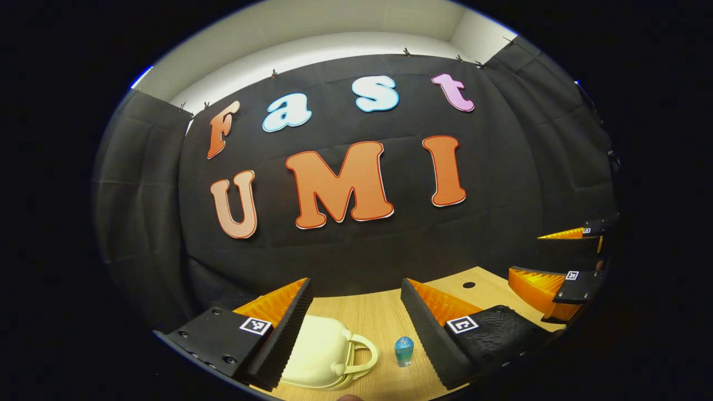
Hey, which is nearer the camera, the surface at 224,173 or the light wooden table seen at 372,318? The light wooden table seen at 372,318.
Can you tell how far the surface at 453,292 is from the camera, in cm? 58.5 cm.
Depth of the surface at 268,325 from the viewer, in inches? 2.4 in.
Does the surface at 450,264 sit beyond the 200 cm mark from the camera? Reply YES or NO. NO.
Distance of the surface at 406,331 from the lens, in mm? 426 mm.
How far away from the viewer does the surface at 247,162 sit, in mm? 658 mm.
